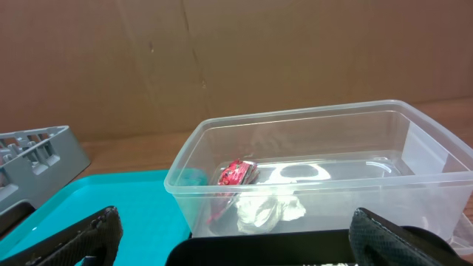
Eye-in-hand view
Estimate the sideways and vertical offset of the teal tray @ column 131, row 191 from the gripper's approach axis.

left by 19.2 cm, down by 21.3 cm

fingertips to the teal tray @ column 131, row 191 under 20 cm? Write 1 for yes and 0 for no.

0

